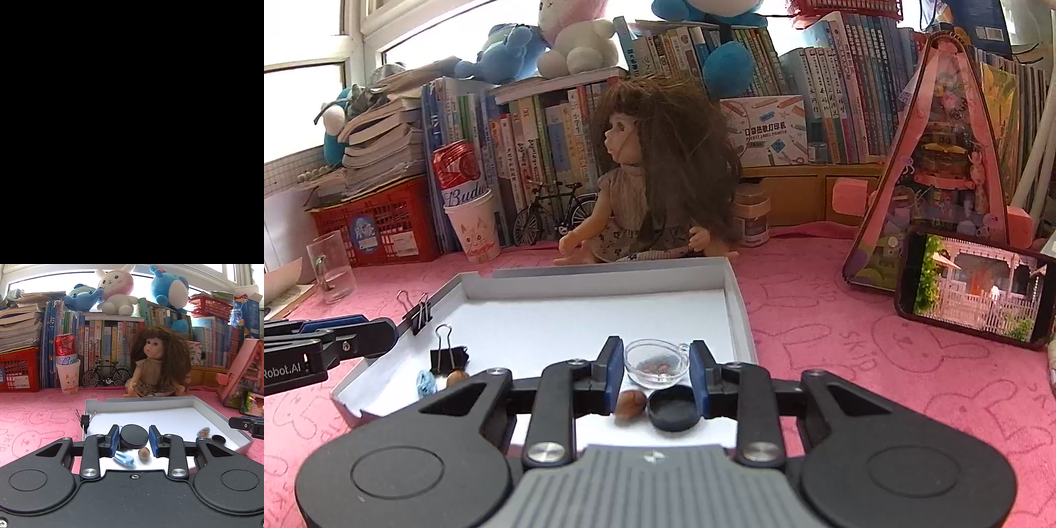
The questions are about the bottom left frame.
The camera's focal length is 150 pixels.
Prompt: Can you tell me which is farther away, the white tray at (207, 406) or the round black lid at (134, 437)?
Response: The white tray.

Prompt: From where the camera is, is the black binder clip at (84, 421) the more distant one compared to point (66, 371)? (yes/no)
Response: No.

Prompt: Work out how far the small brown nut at (144, 452) is from the white tray at (207, 406).
Response: 0.23 m.

Prompt: Estimate the distance between the camera and point (219, 393).
Response: 0.48 m.

Prompt: How far does the small brown nut at (144, 452) lie from the point of view of this shot?
Response: 0.22 m.

Prompt: In this picture, how far from the camera is point (162, 277)?
Response: 0.46 m.

Prompt: Distance of point (127, 425) from camera < 0.085 m? (yes/no)
Response: No.

Prompt: Taking point (58, 421) as the reference, how far behind it is point (135, 379) in depth?
Response: 0.15 m.

